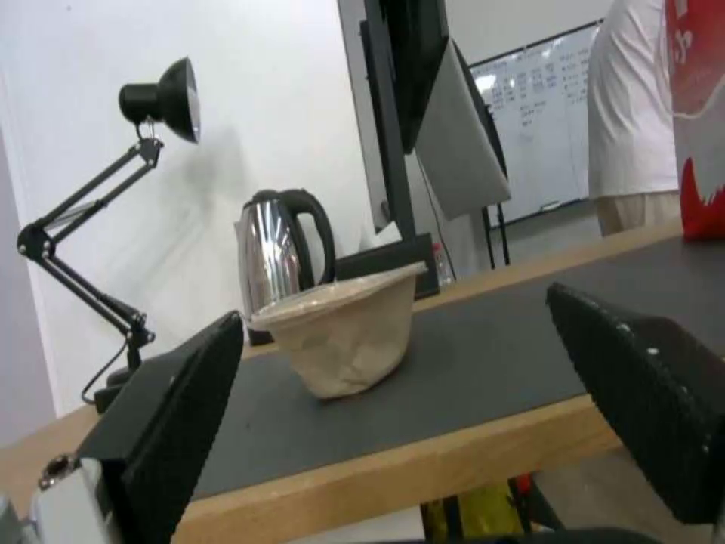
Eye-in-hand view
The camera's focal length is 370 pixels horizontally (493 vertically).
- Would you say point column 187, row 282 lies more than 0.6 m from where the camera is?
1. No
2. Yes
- 2
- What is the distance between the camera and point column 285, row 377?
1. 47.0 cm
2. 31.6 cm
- 1
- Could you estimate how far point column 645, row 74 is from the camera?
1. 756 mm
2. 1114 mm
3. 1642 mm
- 2
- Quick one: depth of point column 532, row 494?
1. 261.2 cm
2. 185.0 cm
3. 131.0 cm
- 3
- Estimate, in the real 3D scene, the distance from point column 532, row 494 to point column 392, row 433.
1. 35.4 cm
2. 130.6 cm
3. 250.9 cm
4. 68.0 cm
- 2
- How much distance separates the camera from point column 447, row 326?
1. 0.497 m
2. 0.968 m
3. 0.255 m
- 1
